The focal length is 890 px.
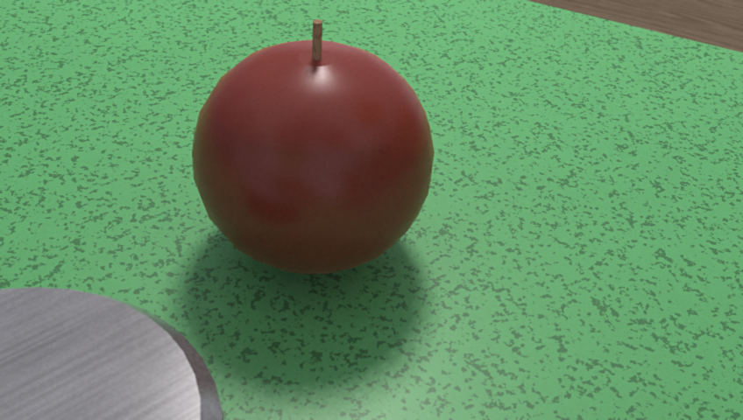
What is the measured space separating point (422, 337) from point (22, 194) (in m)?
0.134

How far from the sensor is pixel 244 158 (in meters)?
0.218

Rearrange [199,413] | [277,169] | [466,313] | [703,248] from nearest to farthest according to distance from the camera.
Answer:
[199,413] → [277,169] → [466,313] → [703,248]

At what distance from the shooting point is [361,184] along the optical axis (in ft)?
0.717

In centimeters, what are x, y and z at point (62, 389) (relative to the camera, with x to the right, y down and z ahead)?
(-5.9, 3.5, 17.1)

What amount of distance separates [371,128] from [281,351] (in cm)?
6.2

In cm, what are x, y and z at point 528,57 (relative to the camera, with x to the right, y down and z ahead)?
(6.6, -6.4, 37.3)

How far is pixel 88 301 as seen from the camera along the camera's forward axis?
0.624ft

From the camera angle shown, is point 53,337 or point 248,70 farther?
point 248,70

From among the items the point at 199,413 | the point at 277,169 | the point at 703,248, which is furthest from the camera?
the point at 703,248

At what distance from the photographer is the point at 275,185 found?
0.710 ft

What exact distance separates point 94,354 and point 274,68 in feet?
0.284

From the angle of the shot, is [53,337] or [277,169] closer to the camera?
[53,337]

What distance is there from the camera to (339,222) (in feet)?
0.724

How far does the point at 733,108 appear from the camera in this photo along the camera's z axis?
1.143 ft

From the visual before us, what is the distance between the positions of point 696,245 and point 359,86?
124 mm

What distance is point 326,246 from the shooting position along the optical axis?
8.87 inches

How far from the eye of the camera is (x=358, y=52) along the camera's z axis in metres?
0.237

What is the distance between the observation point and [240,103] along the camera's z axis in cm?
22.2

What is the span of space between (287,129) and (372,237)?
3.6 centimetres

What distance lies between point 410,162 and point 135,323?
0.081m

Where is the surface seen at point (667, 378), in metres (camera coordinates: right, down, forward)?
(0.077, 0.044, 0.231)
